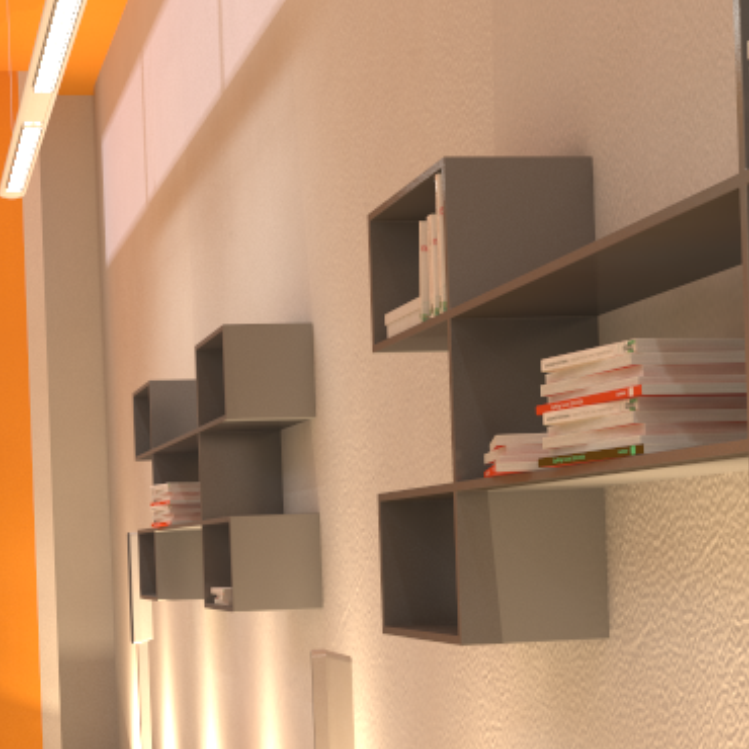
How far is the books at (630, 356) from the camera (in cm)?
233.4
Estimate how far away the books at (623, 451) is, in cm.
233.0
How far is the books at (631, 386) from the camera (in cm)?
233.4
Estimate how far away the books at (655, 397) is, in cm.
233.0
